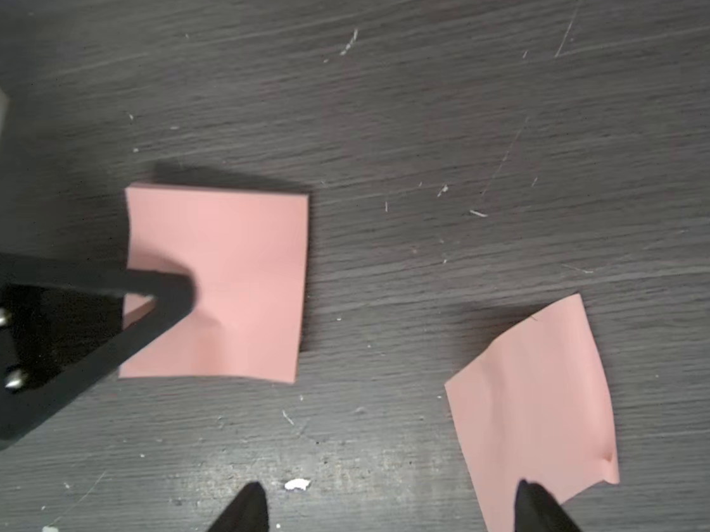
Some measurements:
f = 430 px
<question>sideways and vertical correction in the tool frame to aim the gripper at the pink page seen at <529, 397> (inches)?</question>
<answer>2.2 right / 1.7 down</answer>
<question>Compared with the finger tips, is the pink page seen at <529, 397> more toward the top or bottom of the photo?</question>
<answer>top</answer>
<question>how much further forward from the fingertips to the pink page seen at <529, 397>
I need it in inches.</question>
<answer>3.1</answer>
